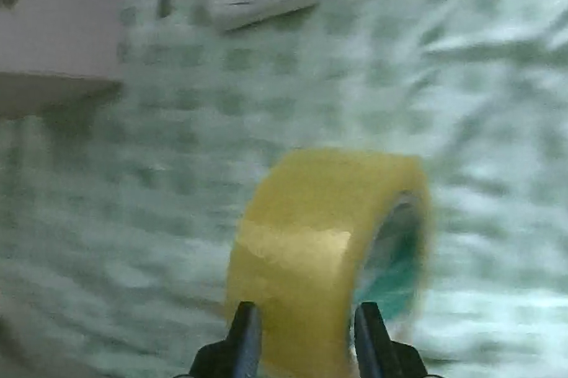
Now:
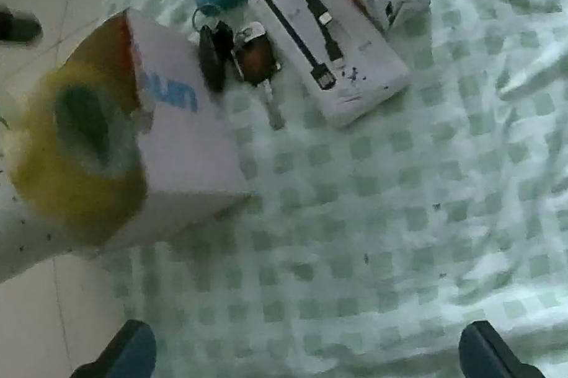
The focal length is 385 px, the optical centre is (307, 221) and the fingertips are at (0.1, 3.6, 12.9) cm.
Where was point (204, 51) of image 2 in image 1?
out of view
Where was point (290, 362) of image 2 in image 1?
[114, 268]
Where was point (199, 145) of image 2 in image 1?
[71, 21]
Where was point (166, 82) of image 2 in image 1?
out of view
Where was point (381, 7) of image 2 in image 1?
out of view
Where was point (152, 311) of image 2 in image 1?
[11, 182]
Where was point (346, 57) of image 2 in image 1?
out of view
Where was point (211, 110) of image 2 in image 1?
out of view
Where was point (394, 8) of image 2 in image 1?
out of view
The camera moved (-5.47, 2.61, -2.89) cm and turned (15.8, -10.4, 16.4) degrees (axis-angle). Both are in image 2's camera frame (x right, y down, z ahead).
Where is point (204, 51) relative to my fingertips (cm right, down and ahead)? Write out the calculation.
Same point in image 1: out of view, so can't triangulate
Depth ≈ 28.5 cm
Right of the camera ≈ -8.4 cm
Down from the camera ≈ -14.0 cm
Offset = (right, down, depth) − fingertips = (-8.4, -14.0, 28.5) − (0.1, 3.6, 12.9) = (-8.5, -17.6, 15.6) cm
Is that point where the fingertips would close? no
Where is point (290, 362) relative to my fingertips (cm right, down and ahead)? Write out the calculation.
Same point in image 1: (114, 268)
Lens distortion: too large to triangulate
Depth ≈ 26.8 cm
Right of the camera ≈ -1.2 cm
Down from the camera ≈ 10.4 cm
Offset = (right, down, depth) − fingertips = (-1.2, 10.4, 26.8) − (0.1, 3.6, 12.9) = (-1.3, 6.8, 13.9) cm
Is that point where the fingertips would close? no
